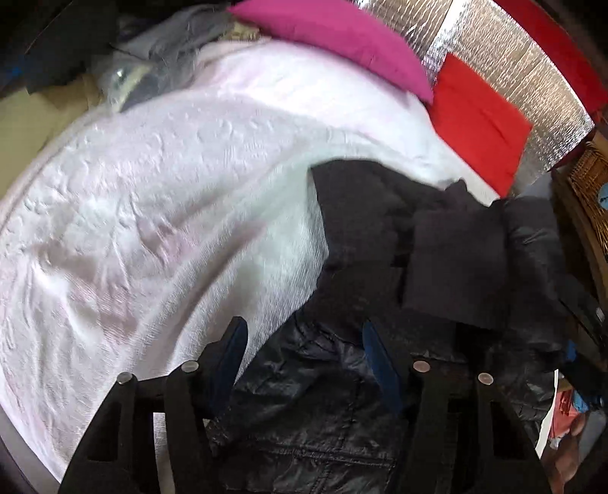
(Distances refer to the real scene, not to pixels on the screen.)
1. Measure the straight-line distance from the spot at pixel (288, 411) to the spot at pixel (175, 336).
approximately 8.5 cm
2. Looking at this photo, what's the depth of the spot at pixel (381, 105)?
approximately 32.9 cm
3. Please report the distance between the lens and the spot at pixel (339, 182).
approximately 21.5 cm
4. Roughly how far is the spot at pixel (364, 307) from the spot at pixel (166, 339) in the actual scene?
approximately 13.0 cm
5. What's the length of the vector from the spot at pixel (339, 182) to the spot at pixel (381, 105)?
approximately 25.1 cm
